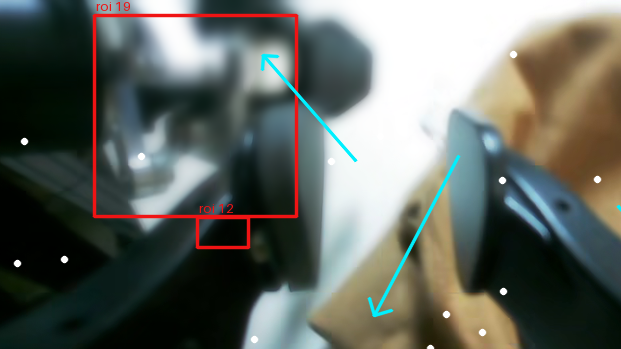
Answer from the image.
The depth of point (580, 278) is 5.9 cm.
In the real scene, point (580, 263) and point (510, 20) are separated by 27.1 cm, point to point.
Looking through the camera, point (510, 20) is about 28.2 cm away.
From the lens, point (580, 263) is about 5.9 cm away.
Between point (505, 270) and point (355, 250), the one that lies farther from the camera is point (355, 250).
